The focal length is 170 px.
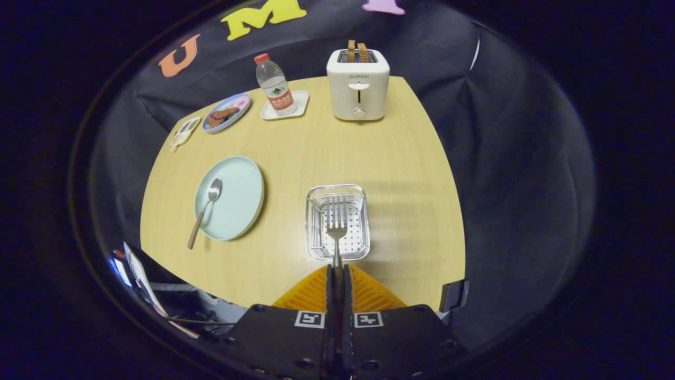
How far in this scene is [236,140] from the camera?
1.314 ft

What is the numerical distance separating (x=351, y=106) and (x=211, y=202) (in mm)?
417

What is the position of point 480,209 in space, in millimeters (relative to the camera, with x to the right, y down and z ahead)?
(588, 79, 543)

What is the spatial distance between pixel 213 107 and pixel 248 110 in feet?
0.962

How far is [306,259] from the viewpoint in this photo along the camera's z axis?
0.272m

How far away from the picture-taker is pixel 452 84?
0.483 meters

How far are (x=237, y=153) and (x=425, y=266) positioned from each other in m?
0.525

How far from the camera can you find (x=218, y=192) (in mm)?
328

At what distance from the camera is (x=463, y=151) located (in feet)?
2.053

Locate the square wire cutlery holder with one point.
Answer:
(337,222)

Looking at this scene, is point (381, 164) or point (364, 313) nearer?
point (364, 313)

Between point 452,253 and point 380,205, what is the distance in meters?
0.182

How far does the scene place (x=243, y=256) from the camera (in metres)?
0.276

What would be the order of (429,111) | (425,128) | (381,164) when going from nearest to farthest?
(381,164) < (425,128) < (429,111)

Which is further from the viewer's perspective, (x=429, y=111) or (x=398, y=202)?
(x=429, y=111)

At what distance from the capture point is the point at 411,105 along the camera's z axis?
0.399 meters

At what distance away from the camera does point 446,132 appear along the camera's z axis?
718 mm

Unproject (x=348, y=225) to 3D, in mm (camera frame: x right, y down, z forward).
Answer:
(10, 64, 291)

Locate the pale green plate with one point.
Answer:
[230, 198]

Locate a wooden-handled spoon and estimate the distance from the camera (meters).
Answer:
[204,211], 0.310 meters
